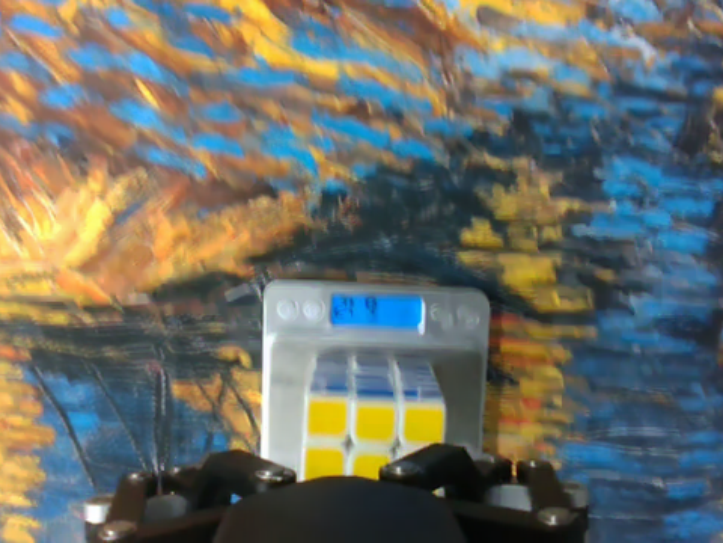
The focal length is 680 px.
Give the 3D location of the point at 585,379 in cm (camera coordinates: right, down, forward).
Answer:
(10.8, 5.2, 33.1)

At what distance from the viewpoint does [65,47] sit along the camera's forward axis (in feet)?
1.011

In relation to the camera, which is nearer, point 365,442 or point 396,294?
point 365,442

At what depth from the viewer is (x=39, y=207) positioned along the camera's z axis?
318 millimetres

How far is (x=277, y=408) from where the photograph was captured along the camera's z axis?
320 mm

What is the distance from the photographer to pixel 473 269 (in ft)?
1.062

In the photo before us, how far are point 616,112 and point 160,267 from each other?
0.736 feet

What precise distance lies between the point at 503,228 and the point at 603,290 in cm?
5.6

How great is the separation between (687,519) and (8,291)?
348 mm

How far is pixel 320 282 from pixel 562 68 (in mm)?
148

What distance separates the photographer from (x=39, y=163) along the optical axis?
0.315 metres

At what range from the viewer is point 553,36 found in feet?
1.015

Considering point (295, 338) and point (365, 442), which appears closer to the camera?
point (365, 442)

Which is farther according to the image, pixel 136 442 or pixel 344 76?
pixel 136 442

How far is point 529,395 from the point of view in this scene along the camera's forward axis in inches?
13.07

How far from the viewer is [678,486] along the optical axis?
33.9 cm

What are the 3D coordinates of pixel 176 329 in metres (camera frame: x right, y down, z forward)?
(-0.089, 0.028, 0.327)

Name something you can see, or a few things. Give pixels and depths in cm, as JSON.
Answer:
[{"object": "scale", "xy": [289, 343], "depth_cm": 31.8}, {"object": "block", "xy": [375, 414], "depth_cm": 26.2}]
